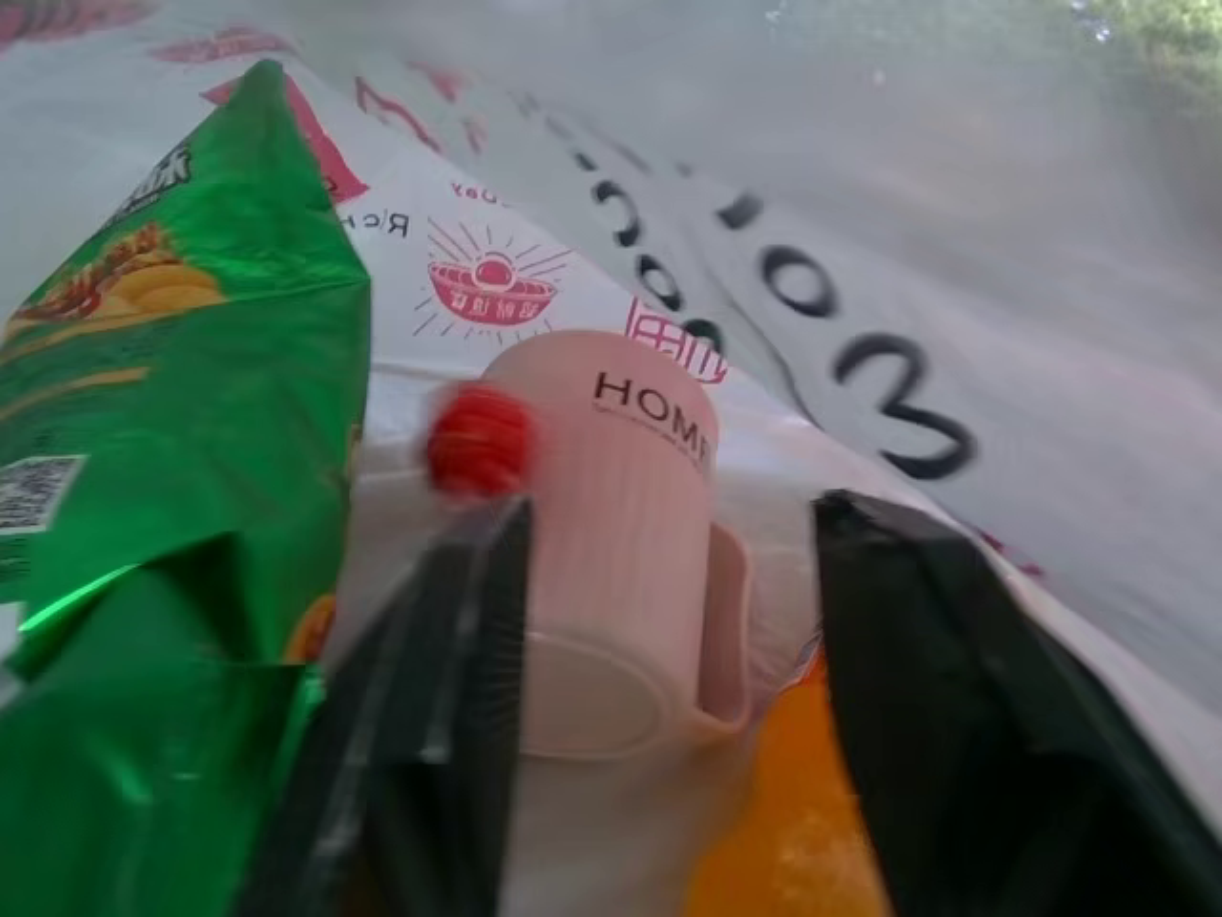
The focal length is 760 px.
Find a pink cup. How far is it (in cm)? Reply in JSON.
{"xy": [646, 688], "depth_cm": 13.4}
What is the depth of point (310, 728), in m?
0.06
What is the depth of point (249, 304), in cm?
12.6
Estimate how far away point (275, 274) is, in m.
0.13
